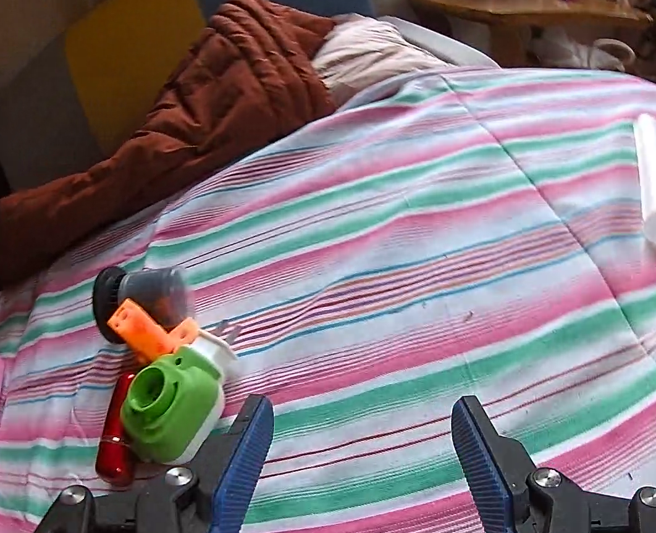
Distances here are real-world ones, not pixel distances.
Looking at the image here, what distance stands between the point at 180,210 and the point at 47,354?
19.6 cm

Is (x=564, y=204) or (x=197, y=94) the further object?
(x=197, y=94)

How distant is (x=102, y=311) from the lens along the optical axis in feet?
0.755

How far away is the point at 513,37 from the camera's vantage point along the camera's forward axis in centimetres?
62.9

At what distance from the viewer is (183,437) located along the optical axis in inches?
6.76

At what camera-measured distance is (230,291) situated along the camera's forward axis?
10.62 inches

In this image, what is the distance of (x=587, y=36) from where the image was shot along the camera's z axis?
0.654 m

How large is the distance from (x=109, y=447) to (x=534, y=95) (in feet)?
1.616

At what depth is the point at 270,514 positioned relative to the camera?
0.153 meters

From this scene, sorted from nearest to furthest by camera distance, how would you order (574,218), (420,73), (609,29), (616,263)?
(616,263)
(574,218)
(420,73)
(609,29)

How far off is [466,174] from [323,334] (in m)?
0.170

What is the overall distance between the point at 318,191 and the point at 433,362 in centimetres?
18.6

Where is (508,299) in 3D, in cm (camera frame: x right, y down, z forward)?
(10.2, 1.7, 19.7)

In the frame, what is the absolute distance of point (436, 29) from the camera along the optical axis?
3.084 ft

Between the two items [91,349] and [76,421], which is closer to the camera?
[76,421]

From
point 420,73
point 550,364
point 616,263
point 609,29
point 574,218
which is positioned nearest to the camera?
point 550,364

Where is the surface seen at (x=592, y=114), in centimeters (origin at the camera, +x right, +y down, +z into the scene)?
(26.7, -16.7, 30.1)

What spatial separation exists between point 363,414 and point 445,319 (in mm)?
70

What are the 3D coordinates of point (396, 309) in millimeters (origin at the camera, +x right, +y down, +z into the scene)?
(40, 25, 217)

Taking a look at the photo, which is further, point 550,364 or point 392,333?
point 392,333

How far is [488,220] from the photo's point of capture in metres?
0.243

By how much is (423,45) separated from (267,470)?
26.82 inches

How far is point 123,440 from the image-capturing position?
18.3 centimetres
